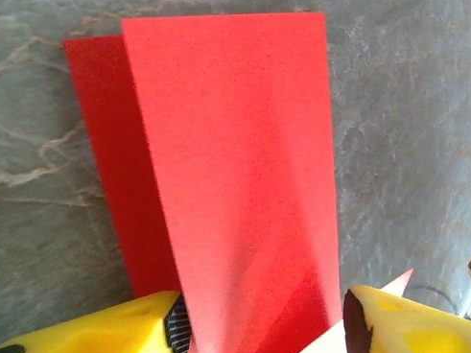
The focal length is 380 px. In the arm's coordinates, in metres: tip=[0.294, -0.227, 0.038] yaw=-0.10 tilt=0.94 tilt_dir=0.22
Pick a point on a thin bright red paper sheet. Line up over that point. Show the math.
Thin bright red paper sheet: at (229, 89)
Going straight down, the gripper lands at: (249, 300)
Offset right in the picture ≈ -0.003 m
Offset up in the picture ≈ 0.053 m
Picture right, in the arm's axes = (cos(yaw), sin(yaw)) = (cos(-0.10), sin(-0.10)) = (0.995, -0.100)
Picture up, in the arm's axes = (-sin(yaw), cos(yaw)) = (0.100, 0.995)
Move = offset right · picture right + offset up · picture up = -0.003 · (0.995, -0.100) + 0.053 · (0.100, 0.995) = (0.002, 0.053) m
New position = tip + move = (0.294, -0.227) + (0.002, 0.053) = (0.296, -0.174) m
Distance to move = √(0.002² + 0.053²) = 0.053 m
Lined up before the move (within 0.02 m)? 0.053 ≥ 0.02, so no
